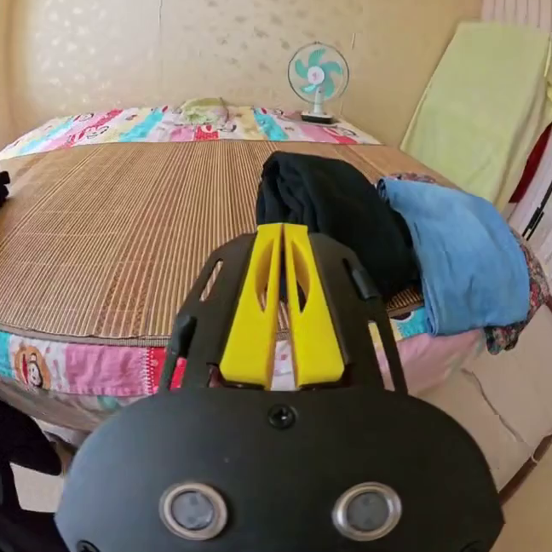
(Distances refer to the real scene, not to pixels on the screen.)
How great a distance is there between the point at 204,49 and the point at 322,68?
32.52 inches

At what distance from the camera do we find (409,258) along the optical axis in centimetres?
40.7

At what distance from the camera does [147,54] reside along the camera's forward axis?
1027 millimetres

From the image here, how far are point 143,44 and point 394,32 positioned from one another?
1884 millimetres

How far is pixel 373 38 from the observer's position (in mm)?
1102

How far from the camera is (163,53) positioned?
1051 mm

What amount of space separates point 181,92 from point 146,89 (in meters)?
0.264

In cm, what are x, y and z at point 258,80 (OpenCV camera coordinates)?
(-13.1, -135.2, 131.1)

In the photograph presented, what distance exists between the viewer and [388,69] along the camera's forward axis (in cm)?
128.4

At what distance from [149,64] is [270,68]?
874mm

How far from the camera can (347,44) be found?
45.12 inches

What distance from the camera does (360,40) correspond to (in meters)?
1.118

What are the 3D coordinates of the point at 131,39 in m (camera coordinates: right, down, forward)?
(-1.020, -1.537, 0.915)

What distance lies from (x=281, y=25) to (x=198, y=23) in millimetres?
576

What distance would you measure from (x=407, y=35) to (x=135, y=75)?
6.958 feet

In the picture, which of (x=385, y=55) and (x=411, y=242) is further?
(x=385, y=55)

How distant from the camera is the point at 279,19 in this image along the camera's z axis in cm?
99.2

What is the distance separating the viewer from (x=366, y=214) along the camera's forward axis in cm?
40.2

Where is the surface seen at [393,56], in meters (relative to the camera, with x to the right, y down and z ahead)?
(0.937, -1.652, 1.201)
